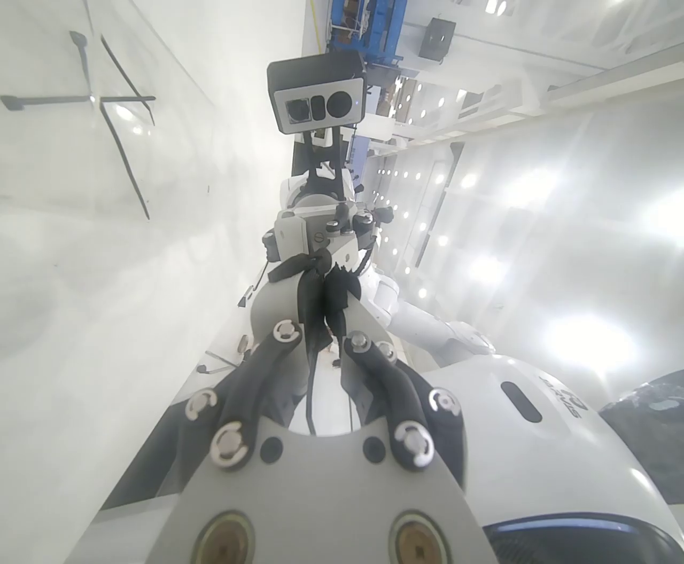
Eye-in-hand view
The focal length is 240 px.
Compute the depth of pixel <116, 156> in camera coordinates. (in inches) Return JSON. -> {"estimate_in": 6.0}
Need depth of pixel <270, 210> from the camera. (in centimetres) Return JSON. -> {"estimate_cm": 54.9}
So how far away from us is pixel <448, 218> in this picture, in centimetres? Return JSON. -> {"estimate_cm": 551.0}
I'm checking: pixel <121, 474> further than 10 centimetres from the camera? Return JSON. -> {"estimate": true}
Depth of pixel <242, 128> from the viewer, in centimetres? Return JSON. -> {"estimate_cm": 33.3}
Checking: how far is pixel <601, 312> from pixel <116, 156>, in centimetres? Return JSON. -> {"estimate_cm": 487.3}
